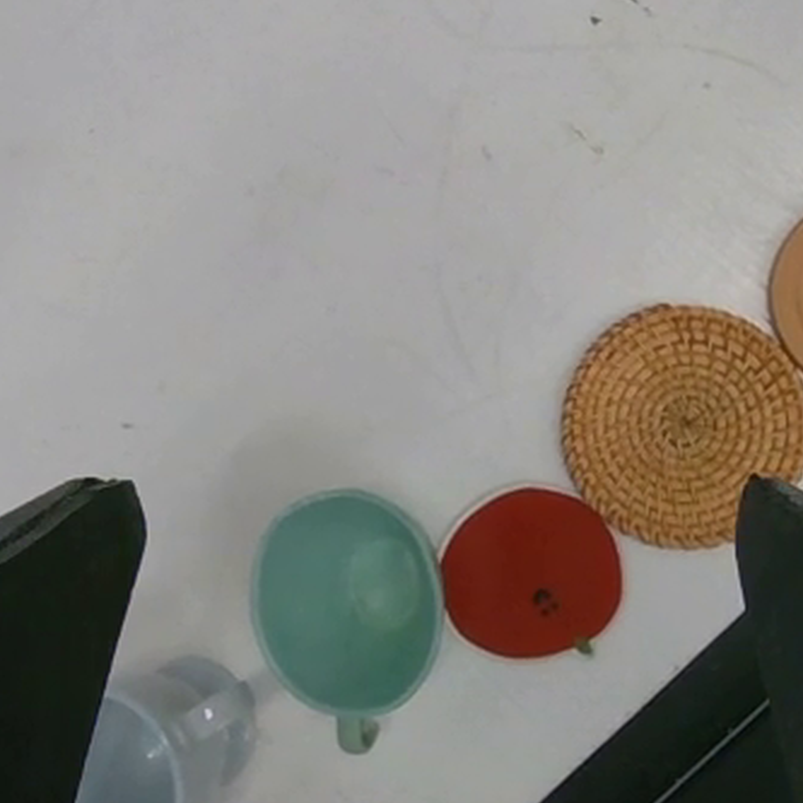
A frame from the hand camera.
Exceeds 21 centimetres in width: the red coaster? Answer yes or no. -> No
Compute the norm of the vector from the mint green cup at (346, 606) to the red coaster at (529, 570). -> Measured in 3D, the distance from the mint green cup to the red coaster is 8.8 centimetres.
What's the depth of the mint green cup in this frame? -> The depth at the mint green cup is 49.4 centimetres.
